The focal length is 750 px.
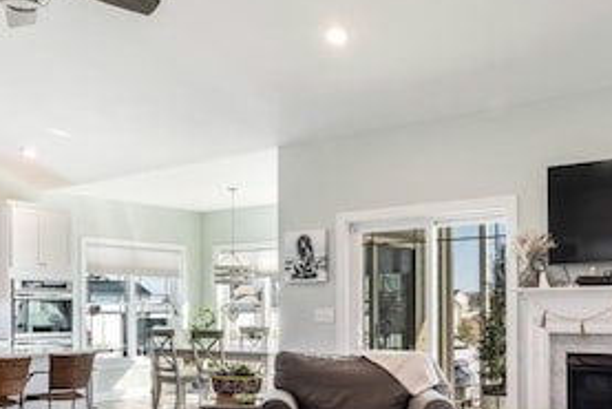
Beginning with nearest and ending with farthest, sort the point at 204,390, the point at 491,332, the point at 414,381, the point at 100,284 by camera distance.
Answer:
1. the point at 414,381
2. the point at 491,332
3. the point at 204,390
4. the point at 100,284

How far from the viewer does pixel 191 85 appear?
20.4ft

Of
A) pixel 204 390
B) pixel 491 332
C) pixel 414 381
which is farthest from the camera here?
pixel 204 390

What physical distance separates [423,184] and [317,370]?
1977mm

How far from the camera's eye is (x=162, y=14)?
5.44 meters

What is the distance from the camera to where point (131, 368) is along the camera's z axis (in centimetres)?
1019

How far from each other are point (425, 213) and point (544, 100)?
4.03 feet

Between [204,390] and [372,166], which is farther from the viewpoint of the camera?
[204,390]

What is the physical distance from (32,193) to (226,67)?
4578 mm

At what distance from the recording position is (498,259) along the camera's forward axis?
5773mm

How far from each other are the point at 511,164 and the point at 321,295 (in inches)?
78.4

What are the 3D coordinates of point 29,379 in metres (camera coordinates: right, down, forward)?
(-2.25, 1.43, 6.05)

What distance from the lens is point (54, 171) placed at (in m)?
8.92

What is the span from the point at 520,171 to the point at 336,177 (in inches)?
65.0

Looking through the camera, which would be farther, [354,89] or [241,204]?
[241,204]

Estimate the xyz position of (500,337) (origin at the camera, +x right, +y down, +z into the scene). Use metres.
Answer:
(1.50, 1.03, 5.72)

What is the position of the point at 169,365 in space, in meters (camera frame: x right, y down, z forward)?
(-1.56, 1.85, 8.48)

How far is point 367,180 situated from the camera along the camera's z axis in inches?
252

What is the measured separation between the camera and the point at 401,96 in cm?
579

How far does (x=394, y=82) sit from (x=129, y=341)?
6287 millimetres

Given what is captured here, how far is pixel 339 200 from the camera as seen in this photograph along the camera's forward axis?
6568 mm

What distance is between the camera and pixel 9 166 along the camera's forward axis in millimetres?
9068
